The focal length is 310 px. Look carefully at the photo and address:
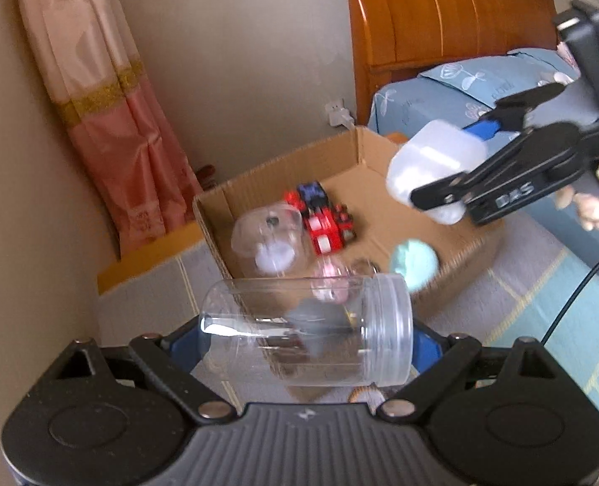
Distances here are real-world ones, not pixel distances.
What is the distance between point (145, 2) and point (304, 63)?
1.987 feet

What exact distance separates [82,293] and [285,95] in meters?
0.94

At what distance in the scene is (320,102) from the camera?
1136mm

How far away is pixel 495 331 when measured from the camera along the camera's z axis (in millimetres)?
262

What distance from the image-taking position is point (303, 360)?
0.12 metres

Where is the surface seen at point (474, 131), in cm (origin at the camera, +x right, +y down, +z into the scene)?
(15.5, -9.9, 23.3)

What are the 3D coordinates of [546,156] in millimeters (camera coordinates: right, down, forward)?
(132, -47, 124)

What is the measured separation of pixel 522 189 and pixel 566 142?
42 millimetres

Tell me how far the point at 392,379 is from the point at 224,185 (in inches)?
12.21

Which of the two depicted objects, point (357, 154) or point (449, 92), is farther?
point (449, 92)

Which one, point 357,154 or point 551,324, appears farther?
point 357,154

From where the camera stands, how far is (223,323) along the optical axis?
0.401 feet

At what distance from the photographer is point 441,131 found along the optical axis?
0.712ft

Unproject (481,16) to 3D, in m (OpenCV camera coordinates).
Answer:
(0.800, -1.014, 0.929)

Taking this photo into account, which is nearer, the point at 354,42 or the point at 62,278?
the point at 62,278

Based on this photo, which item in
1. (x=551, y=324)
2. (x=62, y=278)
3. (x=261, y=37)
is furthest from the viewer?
(x=261, y=37)

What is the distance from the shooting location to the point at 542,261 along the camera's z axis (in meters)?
0.30

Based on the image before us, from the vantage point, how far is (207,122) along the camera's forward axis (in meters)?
0.98

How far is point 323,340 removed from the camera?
0.381 feet

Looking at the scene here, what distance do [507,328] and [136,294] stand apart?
1.418 feet

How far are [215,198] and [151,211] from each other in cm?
39.7

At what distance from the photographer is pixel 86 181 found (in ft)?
2.05

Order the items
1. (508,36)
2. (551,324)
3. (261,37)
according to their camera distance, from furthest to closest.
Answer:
(508,36) > (261,37) > (551,324)
